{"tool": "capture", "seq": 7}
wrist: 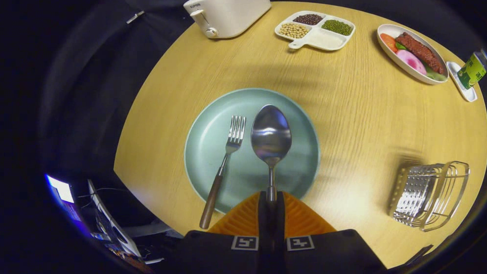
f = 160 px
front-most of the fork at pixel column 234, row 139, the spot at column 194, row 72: fork at pixel column 234, row 139
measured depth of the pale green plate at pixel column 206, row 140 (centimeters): 26.1
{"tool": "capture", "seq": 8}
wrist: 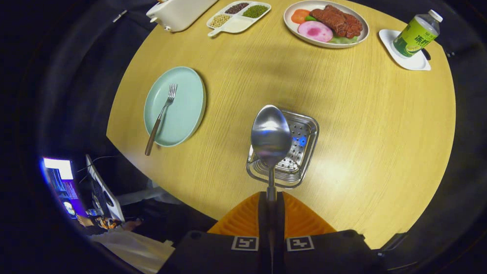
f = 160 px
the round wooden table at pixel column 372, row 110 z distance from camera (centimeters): 22.5
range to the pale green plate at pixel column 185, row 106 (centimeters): 35.3
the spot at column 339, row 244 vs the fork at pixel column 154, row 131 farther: fork at pixel column 154, row 131
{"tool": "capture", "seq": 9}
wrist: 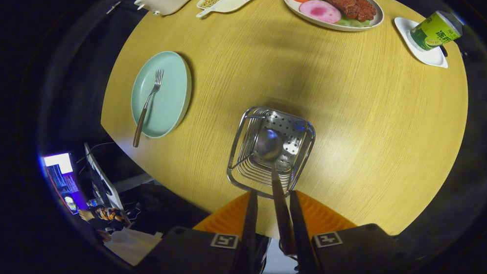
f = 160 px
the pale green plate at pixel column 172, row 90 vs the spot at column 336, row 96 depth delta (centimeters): 9.8
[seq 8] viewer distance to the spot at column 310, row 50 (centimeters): 26.7
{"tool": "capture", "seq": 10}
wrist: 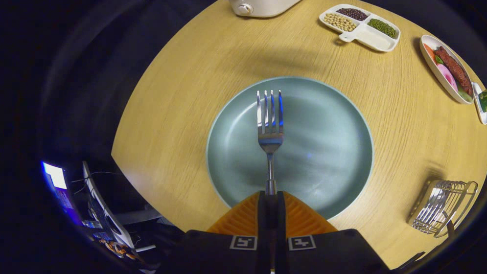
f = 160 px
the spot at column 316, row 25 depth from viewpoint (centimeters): 21.5
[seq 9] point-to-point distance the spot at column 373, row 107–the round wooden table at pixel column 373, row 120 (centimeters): 2.5
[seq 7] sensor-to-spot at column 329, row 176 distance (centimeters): 19.2
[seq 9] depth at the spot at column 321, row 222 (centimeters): 7.8
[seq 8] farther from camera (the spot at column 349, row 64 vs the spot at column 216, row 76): spot at column 216, row 76
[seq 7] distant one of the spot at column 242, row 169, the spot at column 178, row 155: spot at column 178, row 155
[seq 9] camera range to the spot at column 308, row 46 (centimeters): 21.0
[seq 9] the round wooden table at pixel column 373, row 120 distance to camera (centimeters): 19.0
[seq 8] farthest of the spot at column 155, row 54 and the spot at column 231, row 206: spot at column 155, row 54
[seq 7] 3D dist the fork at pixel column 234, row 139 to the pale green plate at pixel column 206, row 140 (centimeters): 5.0
